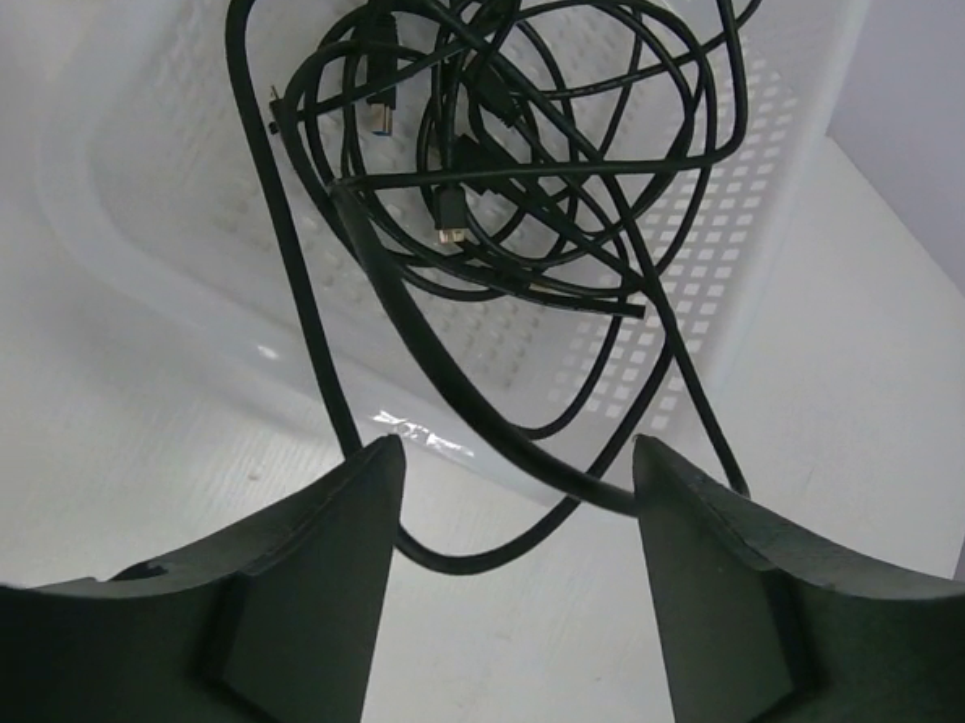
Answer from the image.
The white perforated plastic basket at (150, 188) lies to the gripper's left.
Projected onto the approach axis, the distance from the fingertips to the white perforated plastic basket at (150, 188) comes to 14.7 centimetres.
